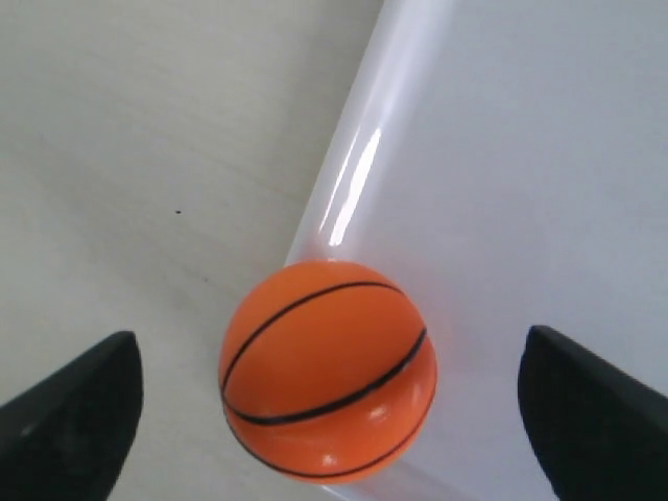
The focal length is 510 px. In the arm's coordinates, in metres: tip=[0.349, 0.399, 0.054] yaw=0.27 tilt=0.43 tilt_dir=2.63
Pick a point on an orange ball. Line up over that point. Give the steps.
Orange ball: pixel (326, 367)
Spot straight below the gripper: (330, 366)
Gap right in the picture ≈ 0.000 m
Gap up in the picture ≈ 0.001 m
Picture right, in the arm's axes = (cos(yaw), sin(yaw)) = (cos(0.27), sin(0.27)) = (0.964, 0.267)
Picture up, in the arm's axes = (-sin(yaw), cos(yaw)) = (-0.267, 0.964)
Move = gap right · picture right + gap up · picture up = 0.000 · (0.964, 0.267) + 0.001 · (-0.267, 0.964) = (0.000, 0.001) m
Target = tip + move = (0.349, 0.399) + (0.000, 0.001) = (0.349, 0.400) m
Distance to move = √(0.000² + 0.001²) = 0.001 m
Lined up before the move (within 0.02 m)? 0.001 < 0.02, so yes
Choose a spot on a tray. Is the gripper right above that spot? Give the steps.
Tray: pixel (543, 157)
Spot straight below the gripper: (330, 366)
Gap right in the picture ≈ 0.049 m
Gap up in the picture ≈ 0.053 m
Picture right, in the arm's axes = (cos(yaw), sin(yaw)) = (cos(0.27), sin(0.27)) = (0.964, 0.267)
Picture up, in the arm's axes = (-sin(yaw), cos(yaw)) = (-0.267, 0.964)
Move = gap right · picture right + gap up · picture up = 0.049 · (0.964, 0.267) + 0.053 · (-0.267, 0.964) = (0.033, 0.064) m
Target = tip + move = (0.349, 0.399) + (0.033, 0.064) = (0.382, 0.463) m
Distance to move = √(0.033² + 0.064²) = 0.072 m
Lined up (within 0.02 m)? 0.072 ≥ 0.02, so no
